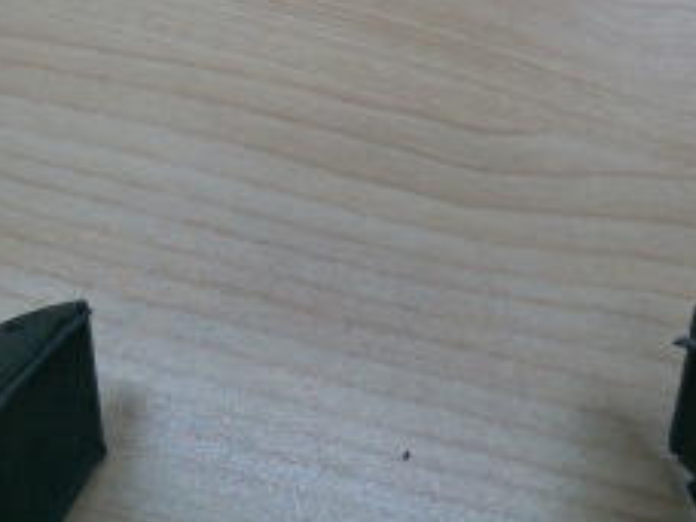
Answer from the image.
Given 30 centimeters, is the spot at (346,111) nearer the camera than that? Yes or no?
Answer: Yes
Estimate the camera's range to the spot at (236,364). Use cm.
Answer: 10.5 centimeters
Which of these two is further from the camera: the spot at (227,29), the spot at (340,422)?
Answer: The spot at (227,29)
how far the spot at (651,462) from the spot at (340,422)
Use cm.
Answer: 4.8 centimeters
Let me know the depth of the spot at (621,462). Use cm.
Answer: 10.1 centimeters
What's the distance from my viewpoint to the spot at (651,462)? Use cm.
Answer: 10.2 centimeters
